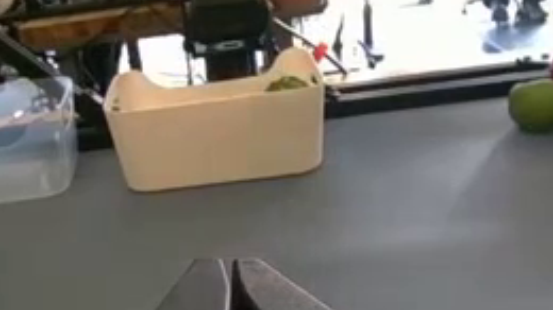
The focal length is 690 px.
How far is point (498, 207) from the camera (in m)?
0.50
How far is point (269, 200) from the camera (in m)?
0.58
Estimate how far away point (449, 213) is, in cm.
50.6
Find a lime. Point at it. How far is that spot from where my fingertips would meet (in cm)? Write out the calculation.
Where the fingertips would meet: pixel (250, 301), depth ≈ 10.9 cm
Lime: pixel (541, 98), depth ≈ 59.7 cm
Ahead = object depth − fingertip depth = 59.7 − 10.9 = 48.8 cm
Right of the fingertips ≈ 30.2 cm
Down from the fingertips ≈ -9.3 cm
Distance = √(ahead² + right² + down²) = √(48.8² + 30.2² + (-9.3)²) = 58.1 cm
